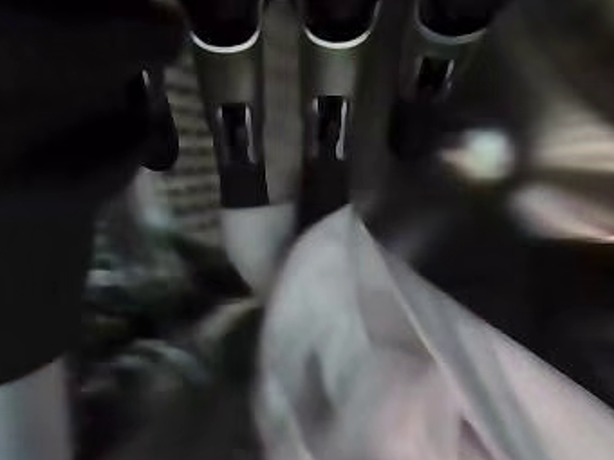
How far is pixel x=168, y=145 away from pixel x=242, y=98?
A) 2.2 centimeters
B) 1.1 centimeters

A) 2.2 centimeters

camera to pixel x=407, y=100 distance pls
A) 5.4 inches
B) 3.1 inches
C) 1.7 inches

A) 5.4 inches

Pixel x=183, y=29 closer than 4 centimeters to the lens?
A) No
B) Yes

A) No

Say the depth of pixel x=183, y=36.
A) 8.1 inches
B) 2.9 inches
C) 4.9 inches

B) 2.9 inches

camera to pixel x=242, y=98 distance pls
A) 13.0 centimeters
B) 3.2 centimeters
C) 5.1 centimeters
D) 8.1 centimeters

A) 13.0 centimeters

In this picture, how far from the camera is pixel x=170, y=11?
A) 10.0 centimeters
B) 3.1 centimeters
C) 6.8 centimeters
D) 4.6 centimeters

C) 6.8 centimeters

